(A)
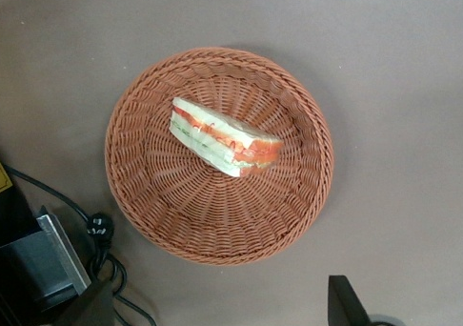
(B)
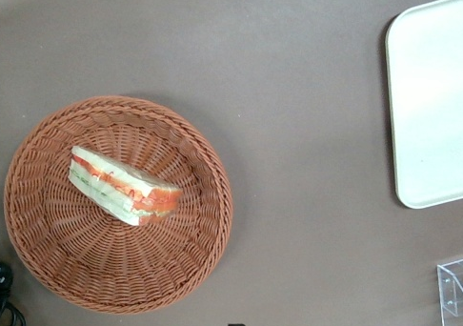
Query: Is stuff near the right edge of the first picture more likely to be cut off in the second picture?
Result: No.
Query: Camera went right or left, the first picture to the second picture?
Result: Right.
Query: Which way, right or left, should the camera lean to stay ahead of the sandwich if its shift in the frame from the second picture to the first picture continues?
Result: Right.
